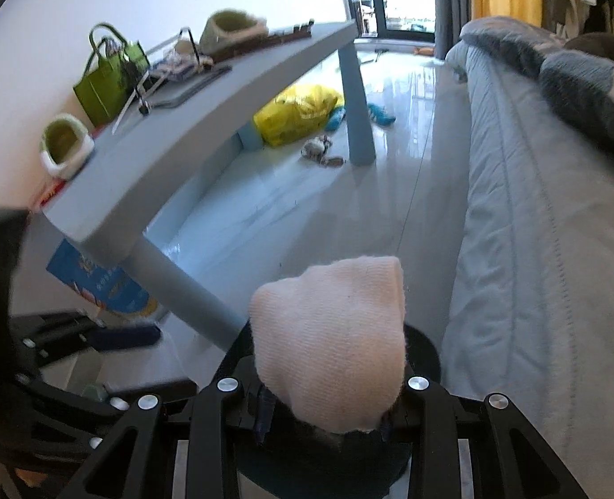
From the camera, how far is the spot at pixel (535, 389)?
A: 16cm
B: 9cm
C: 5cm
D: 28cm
B
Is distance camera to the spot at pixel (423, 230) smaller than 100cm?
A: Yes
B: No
A
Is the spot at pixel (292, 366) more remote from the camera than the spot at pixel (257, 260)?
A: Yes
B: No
B
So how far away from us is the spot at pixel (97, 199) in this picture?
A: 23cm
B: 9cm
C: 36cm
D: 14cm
A
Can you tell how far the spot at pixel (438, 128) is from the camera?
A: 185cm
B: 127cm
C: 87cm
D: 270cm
C
